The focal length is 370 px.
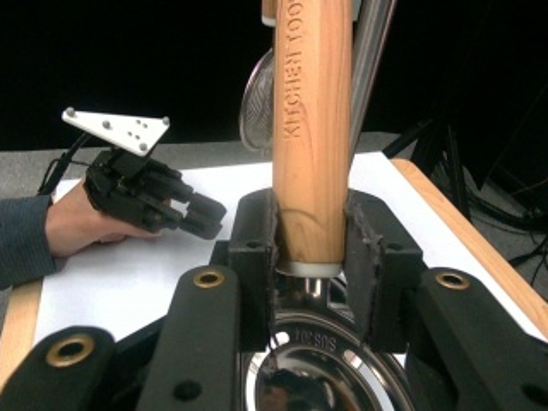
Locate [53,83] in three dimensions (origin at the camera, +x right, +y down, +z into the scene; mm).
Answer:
(-697, -389, 1167)

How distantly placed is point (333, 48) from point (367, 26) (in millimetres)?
110

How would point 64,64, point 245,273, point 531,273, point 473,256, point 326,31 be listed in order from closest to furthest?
point 245,273 → point 326,31 → point 473,256 → point 64,64 → point 531,273

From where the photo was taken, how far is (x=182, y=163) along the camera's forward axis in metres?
1.469

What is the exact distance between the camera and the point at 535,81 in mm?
1118

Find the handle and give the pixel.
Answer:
(312, 129)

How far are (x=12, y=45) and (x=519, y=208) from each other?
6.317 ft

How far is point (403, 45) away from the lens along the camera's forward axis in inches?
55.75

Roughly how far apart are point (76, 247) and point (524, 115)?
1325 millimetres

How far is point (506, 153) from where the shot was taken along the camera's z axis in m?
1.516

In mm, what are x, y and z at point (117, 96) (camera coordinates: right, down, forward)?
(-530, -369, 1253)

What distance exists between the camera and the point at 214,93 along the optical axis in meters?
1.338

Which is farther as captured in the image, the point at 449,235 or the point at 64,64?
the point at 64,64

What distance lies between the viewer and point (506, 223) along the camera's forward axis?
1.506 meters

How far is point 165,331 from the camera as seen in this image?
0.058 metres

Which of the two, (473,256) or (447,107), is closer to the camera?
(473,256)

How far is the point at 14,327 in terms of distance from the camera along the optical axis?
1.171 ft

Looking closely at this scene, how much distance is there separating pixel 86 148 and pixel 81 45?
1.487ft
